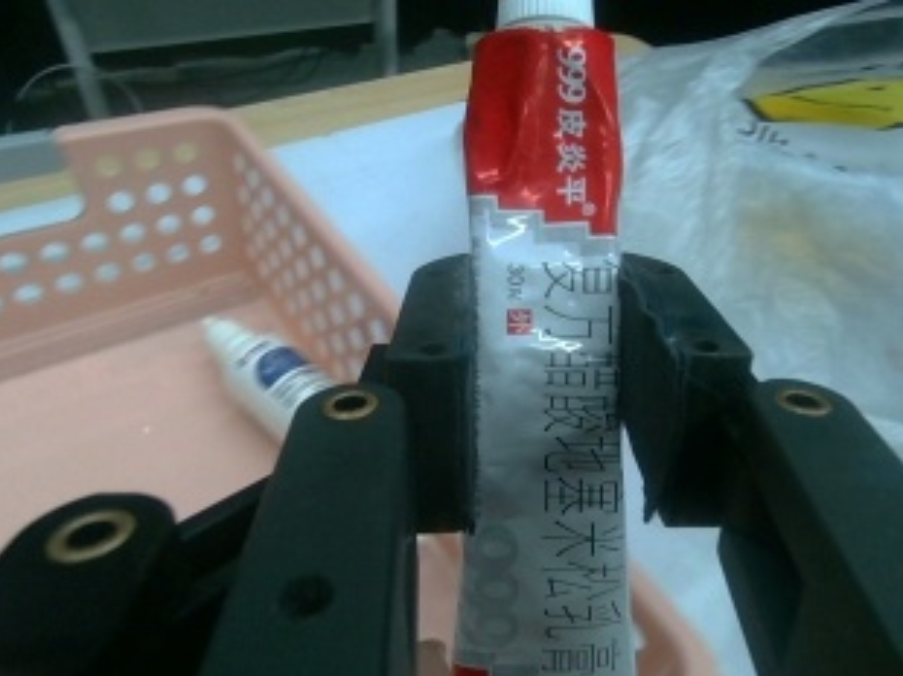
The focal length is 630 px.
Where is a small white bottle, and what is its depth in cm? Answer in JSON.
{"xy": [260, 377], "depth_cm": 23.8}
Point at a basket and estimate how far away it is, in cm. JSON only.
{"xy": [71, 263], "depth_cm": 26.5}
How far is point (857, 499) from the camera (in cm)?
6.0
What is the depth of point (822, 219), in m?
0.416
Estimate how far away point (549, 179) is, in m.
0.089
